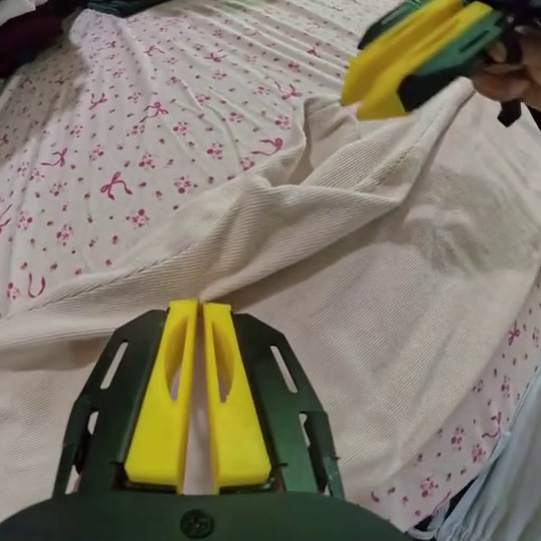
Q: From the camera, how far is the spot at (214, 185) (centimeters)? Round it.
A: About 19 centimeters
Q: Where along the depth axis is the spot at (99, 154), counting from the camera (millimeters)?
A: About 190 millimeters
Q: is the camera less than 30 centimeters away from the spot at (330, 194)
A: Yes
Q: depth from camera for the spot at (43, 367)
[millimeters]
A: About 132 millimeters
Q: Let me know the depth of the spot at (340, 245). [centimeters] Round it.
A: About 18 centimeters
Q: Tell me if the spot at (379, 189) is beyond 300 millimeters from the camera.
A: No
